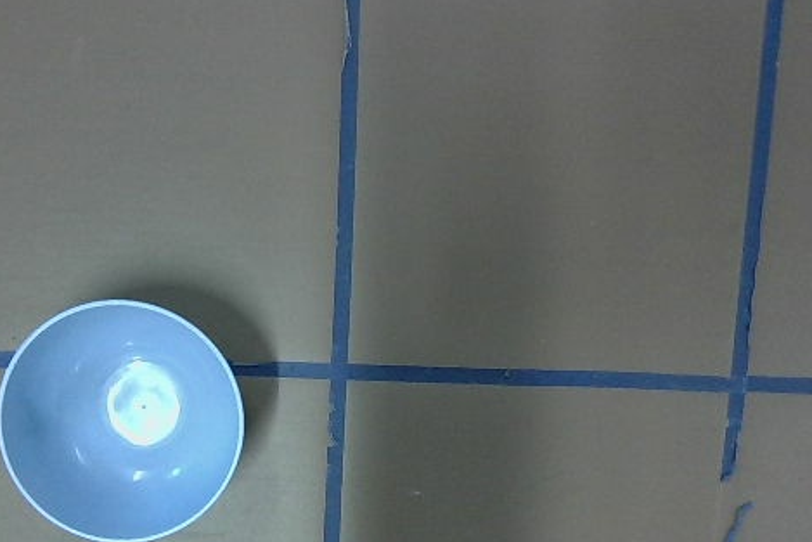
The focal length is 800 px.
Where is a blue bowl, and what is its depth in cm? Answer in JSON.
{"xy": [118, 397], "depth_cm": 48.9}
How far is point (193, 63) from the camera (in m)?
0.470
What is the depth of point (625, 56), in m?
0.464
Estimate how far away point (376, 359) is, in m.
0.488
